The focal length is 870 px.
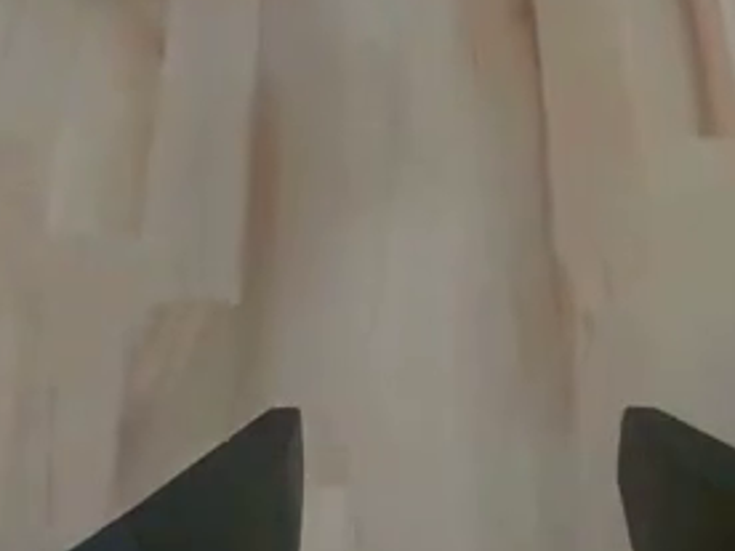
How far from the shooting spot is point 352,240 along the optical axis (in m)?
0.384

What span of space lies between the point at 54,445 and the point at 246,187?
0.455 ft

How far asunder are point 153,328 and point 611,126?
0.748 ft

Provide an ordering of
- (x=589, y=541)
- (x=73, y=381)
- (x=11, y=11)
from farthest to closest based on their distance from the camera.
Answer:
(x=11, y=11), (x=73, y=381), (x=589, y=541)

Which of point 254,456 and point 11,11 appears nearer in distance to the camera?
point 254,456

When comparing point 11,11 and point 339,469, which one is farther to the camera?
point 11,11

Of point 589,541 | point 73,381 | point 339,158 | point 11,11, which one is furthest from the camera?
point 11,11

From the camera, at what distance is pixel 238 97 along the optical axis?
41.9 cm

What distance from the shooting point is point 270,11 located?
0.440 m

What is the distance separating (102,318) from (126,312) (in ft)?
0.034

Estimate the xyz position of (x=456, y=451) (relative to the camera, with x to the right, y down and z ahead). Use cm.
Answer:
(3.6, 7.0, 34.4)

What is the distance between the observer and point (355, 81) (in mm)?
420

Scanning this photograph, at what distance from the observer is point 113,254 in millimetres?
388

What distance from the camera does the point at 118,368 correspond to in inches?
14.39

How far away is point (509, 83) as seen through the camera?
0.415 m

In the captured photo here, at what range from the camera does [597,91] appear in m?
0.411

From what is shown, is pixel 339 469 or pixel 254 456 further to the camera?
pixel 339 469

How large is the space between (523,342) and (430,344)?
39mm

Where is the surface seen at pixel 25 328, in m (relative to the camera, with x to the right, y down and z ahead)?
(-0.147, 0.023, 0.375)

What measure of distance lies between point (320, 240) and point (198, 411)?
9.1 cm

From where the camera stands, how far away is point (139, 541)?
0.070 metres

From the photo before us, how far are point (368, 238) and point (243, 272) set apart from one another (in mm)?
57

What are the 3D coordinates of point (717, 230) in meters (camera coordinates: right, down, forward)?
(0.156, -0.020, 0.377)
